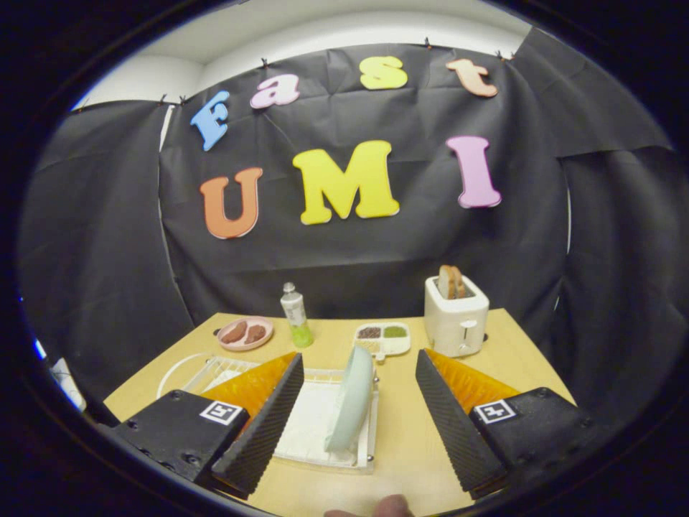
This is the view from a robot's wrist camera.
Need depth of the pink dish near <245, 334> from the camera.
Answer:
Around 67.4 centimeters.
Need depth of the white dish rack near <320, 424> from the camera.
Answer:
Around 31.0 centimeters.
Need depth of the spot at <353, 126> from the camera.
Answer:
Around 66.2 centimeters.
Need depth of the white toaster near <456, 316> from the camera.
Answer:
Around 44.1 centimeters.
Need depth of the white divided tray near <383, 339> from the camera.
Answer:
Around 59.3 centimeters.
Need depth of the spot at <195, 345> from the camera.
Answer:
Around 60.6 centimeters.
